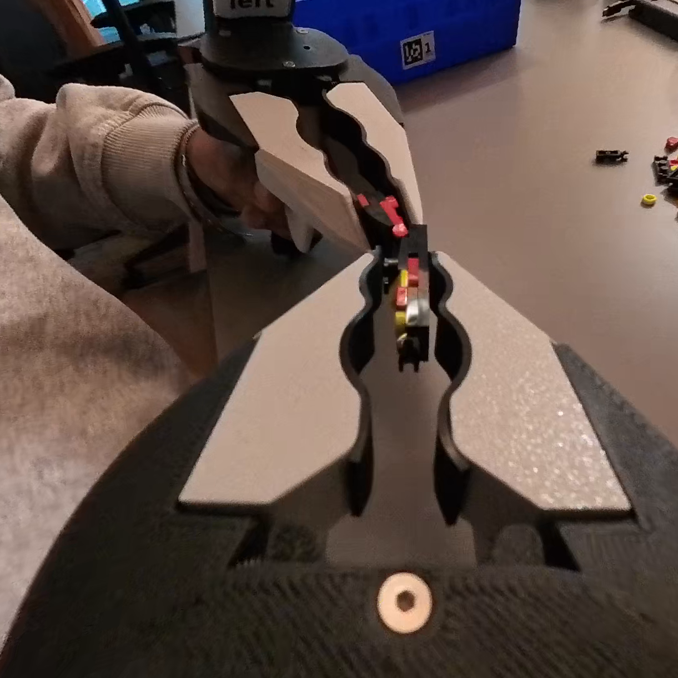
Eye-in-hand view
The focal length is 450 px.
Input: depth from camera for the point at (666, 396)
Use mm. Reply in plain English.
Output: Depth: 175 millimeters.
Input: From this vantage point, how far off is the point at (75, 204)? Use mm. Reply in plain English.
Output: Its depth is about 343 millimeters.
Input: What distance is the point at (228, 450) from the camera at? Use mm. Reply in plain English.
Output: About 77 millimeters.
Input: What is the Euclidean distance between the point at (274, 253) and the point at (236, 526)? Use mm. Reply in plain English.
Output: Approximately 267 millimeters.
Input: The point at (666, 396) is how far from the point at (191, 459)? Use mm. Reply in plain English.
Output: approx 191 millimeters
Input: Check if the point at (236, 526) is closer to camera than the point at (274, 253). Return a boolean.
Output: True
